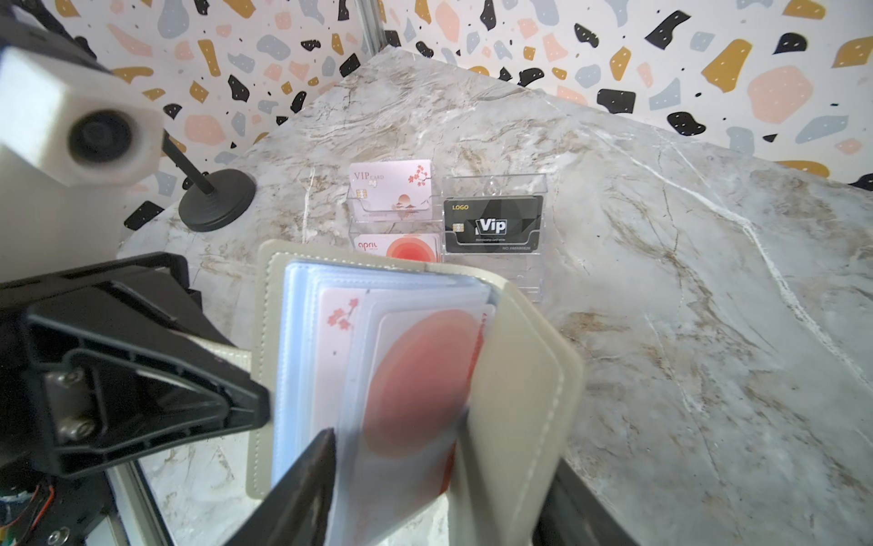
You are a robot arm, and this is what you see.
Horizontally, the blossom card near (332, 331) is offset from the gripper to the left.
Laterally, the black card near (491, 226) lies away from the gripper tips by 58 mm right.
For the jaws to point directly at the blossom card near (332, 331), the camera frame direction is up.
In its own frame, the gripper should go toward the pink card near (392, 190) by 42 mm left and 16 mm up.
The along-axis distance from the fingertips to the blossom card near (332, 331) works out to 18 mm.
